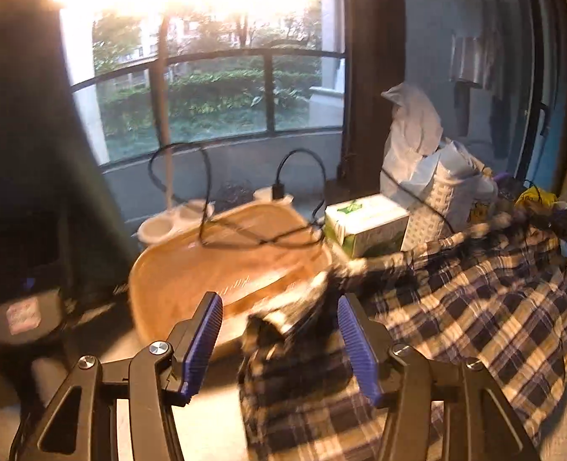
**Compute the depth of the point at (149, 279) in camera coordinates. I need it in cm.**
19.2 cm

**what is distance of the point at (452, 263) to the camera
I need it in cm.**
25.0 cm

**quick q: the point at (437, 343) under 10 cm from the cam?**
No

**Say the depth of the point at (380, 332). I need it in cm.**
8.6 cm

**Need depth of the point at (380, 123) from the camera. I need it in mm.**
334 mm

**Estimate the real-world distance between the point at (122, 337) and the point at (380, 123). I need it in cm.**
41.6 cm

